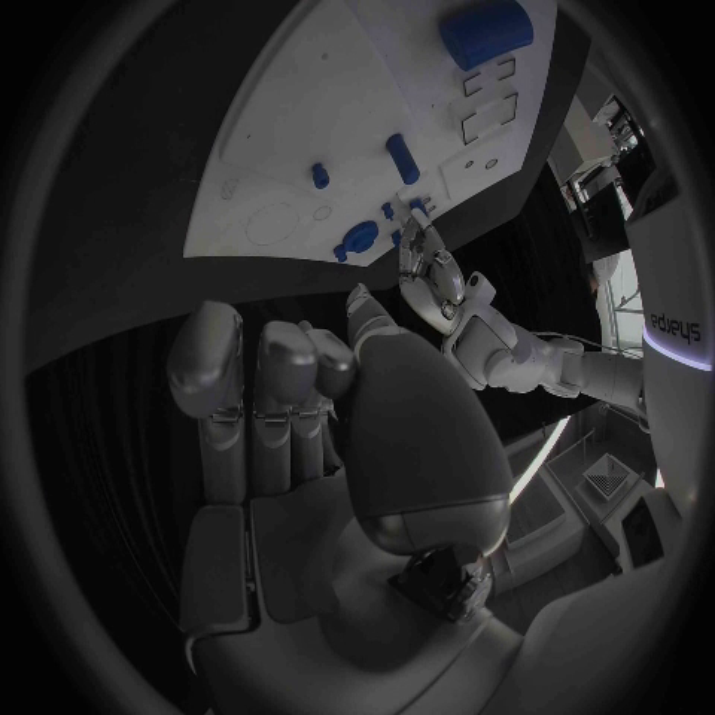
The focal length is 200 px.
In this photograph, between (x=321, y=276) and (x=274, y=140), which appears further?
(x=321, y=276)

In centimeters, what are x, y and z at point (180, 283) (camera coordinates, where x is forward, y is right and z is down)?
(18.9, -21.7, -7.4)

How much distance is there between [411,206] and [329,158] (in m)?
0.17

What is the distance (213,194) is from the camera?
0.393ft

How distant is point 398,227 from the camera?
33.9 centimetres

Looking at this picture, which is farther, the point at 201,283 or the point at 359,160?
the point at 201,283

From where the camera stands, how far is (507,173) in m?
0.24

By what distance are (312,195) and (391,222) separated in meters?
0.18

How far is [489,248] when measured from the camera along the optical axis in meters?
1.23

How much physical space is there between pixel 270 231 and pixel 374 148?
5.35 inches

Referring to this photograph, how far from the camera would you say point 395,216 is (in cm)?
29.7

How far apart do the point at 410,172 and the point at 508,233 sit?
1.60 metres

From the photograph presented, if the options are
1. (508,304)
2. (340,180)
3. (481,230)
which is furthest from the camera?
(508,304)

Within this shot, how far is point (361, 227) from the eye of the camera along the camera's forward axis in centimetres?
27.9

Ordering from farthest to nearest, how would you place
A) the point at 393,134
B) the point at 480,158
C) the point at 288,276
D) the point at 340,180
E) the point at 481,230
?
the point at 481,230, the point at 288,276, the point at 480,158, the point at 340,180, the point at 393,134

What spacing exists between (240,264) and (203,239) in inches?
3.07

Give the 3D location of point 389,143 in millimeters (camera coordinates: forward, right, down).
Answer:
(135, 32, -149)

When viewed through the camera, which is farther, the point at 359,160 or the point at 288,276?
the point at 288,276

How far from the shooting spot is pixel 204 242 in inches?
6.24

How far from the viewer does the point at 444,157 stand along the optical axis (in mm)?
189

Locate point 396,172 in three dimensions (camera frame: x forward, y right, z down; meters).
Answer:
(0.196, 0.052, -0.176)

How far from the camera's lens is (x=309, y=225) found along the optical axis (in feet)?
0.75

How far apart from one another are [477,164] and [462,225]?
0.28 metres
